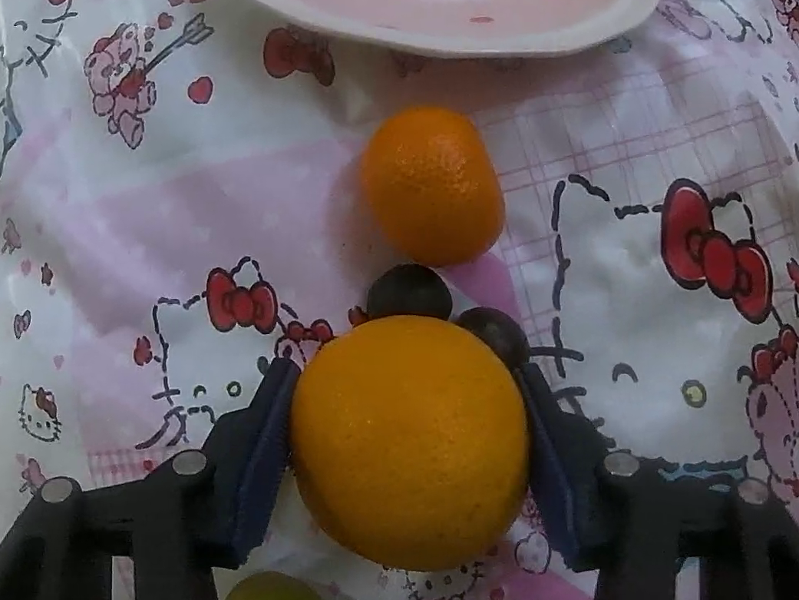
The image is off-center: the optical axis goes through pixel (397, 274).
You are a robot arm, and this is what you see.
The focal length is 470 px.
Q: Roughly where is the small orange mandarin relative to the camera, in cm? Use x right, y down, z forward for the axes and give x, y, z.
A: (0.7, -1.7, 11.5)
